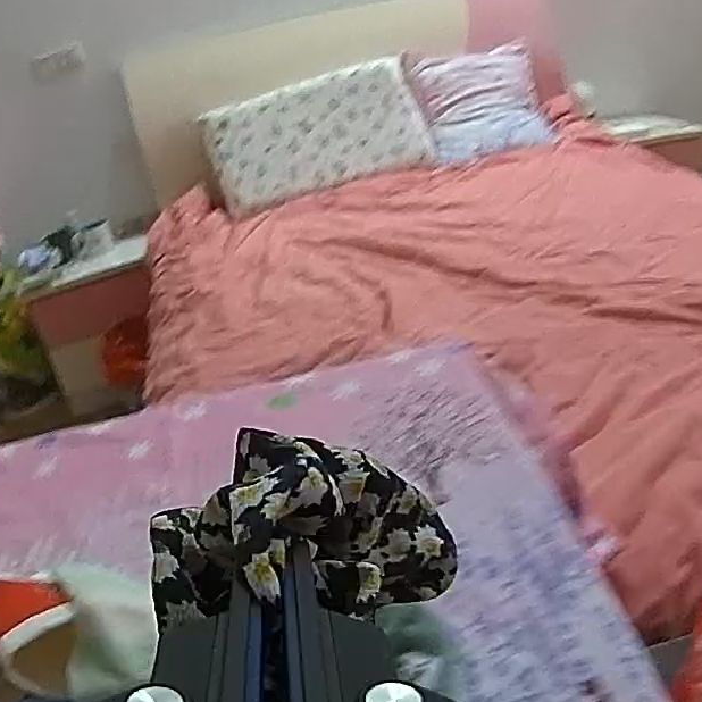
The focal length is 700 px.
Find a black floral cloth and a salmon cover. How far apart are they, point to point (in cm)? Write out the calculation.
Black floral cloth: at (310, 529), depth: about 12.9 cm
Salmon cover: at (560, 289), depth: about 112.9 cm
Offset in the image plane: about 52.8 cm
Depth offset = 112.9 - 12.9 = 100.0 cm
Straight-line distance = sqrt(offset in the image plane^2 + depth offset^2) = sqrt(52.8^2 + 100.0^2) = 113.1 cm
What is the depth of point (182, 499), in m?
0.427
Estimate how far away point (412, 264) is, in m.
1.393
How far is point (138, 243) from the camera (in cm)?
209.4
